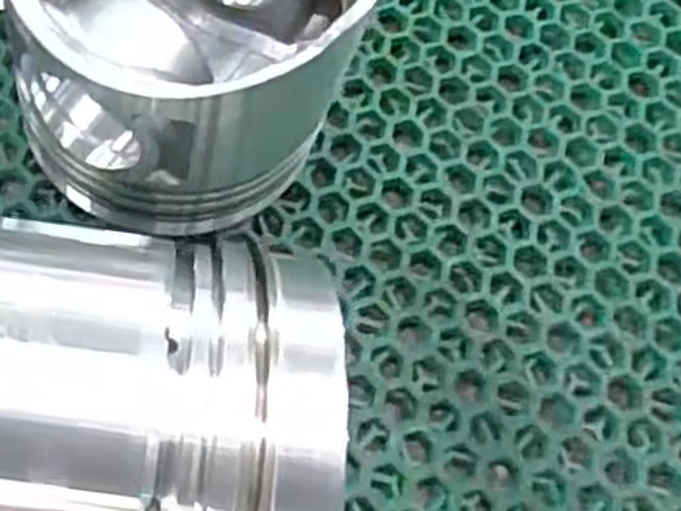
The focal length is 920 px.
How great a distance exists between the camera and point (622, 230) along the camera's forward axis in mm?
304

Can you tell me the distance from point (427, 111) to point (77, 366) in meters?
0.17

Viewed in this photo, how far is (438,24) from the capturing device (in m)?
0.32

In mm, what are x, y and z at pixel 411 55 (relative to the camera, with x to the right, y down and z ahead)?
(22, -66, 311)

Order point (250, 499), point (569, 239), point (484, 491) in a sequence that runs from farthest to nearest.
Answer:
point (569, 239), point (484, 491), point (250, 499)

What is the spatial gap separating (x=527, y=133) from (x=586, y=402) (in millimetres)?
84

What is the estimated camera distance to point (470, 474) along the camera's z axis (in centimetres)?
26.8

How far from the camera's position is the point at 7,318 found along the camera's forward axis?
16.0 cm

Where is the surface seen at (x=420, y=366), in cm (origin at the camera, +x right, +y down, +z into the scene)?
(2.1, 3.1, 27.5)

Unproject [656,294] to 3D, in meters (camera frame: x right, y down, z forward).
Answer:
(0.089, 0.010, 0.300)

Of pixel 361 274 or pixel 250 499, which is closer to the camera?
pixel 250 499

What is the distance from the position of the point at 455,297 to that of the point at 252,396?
0.419 feet

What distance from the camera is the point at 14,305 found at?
0.16m

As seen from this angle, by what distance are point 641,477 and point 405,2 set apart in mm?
160

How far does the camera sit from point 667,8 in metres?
0.34

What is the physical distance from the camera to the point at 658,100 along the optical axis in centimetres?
32.5

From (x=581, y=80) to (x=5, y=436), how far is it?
0.23 meters

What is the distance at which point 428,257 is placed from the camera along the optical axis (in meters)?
0.29

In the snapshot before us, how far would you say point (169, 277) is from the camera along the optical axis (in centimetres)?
18.2

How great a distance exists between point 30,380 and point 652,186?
0.719ft

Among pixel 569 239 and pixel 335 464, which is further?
pixel 569 239

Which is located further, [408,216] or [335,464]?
[408,216]

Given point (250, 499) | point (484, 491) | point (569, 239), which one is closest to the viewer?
point (250, 499)
